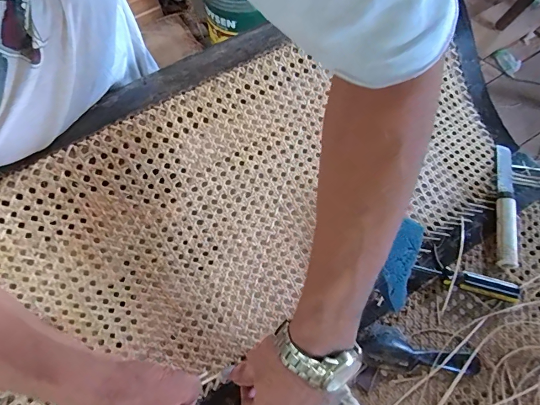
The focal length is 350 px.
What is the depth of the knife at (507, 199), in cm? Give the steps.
Opposite edges: (506, 147), (507, 269)
Real span parallel to the image plane ≈ 16.7 cm
Span in the image = √((507 − 506)² + (269 − 147)²) = 122 px
Depth = focal length × real span / span in the image = 350 × 16.7 / 122 = 47.9 cm
